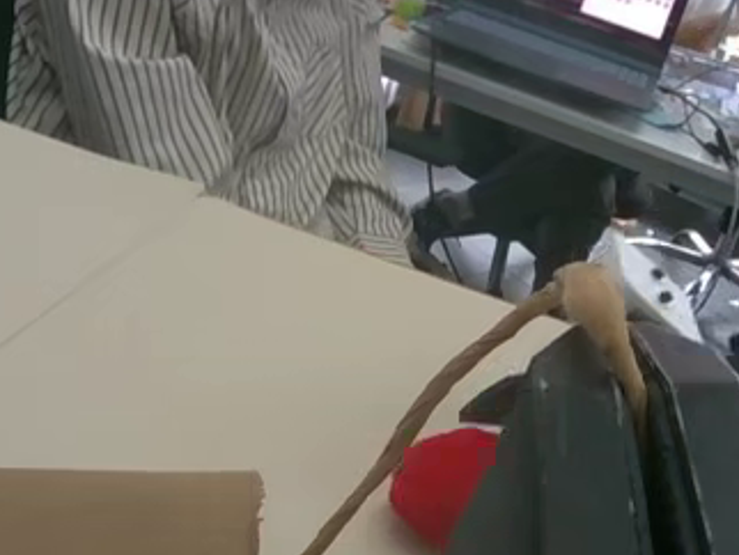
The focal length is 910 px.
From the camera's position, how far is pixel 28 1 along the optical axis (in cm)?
88.2

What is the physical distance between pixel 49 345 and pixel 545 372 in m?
0.451

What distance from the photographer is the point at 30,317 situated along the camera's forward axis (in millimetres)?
512

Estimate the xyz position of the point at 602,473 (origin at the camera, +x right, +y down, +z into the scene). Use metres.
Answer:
(0.017, 0.015, 0.066)

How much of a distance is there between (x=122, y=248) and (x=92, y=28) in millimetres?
316

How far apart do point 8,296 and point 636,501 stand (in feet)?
1.663

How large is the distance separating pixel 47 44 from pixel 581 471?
90.5 centimetres

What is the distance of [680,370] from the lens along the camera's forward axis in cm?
7.7

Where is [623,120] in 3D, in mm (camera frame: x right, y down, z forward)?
(341, -212, 1190)

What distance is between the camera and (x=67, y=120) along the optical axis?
0.894 m

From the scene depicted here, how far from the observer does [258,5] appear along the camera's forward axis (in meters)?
0.934

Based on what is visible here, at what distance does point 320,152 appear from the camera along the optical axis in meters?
1.035

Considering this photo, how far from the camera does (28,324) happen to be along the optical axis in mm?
506

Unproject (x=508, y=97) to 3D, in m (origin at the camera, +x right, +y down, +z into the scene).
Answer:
(0.182, -0.236, 1.178)

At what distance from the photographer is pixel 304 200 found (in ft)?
3.350

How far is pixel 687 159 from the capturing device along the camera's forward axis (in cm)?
111.4

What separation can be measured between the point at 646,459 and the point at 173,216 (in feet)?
2.006
